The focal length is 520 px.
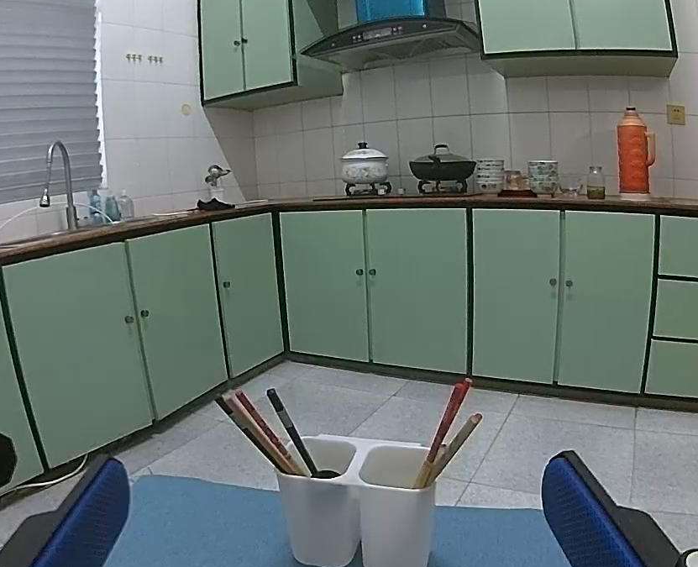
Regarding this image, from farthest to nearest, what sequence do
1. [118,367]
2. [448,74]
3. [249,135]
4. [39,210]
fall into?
[249,135] > [448,74] > [39,210] > [118,367]

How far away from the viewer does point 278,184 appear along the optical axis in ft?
9.844

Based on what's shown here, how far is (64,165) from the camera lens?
1804 mm

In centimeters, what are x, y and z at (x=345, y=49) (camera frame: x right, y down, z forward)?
(-1.0, -105.8, 216.3)

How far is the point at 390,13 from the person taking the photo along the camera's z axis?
84.87 inches

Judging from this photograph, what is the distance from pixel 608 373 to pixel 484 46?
136.2 cm

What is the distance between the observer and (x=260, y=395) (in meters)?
2.131

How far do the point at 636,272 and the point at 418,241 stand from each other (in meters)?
0.872

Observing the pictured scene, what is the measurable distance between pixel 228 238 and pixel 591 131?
1698 mm

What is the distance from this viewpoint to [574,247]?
176.6cm

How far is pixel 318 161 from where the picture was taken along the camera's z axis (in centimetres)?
284.6

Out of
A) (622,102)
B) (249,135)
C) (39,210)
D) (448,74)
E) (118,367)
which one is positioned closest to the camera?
(118,367)

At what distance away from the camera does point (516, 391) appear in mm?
2006

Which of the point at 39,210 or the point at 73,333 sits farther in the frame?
the point at 39,210

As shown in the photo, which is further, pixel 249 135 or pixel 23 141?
pixel 249 135

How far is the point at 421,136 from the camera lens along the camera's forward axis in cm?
252.8

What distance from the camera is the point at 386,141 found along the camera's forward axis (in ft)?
8.596

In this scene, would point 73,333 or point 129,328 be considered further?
point 129,328

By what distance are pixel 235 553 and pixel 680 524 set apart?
120.9 cm

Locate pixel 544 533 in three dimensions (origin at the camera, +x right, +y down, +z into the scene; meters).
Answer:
(0.218, 0.272, 0.490)

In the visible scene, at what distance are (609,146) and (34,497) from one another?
2.660m

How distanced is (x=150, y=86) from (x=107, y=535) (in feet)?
8.586

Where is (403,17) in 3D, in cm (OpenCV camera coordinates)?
(23.5, -112.7, 196.9)
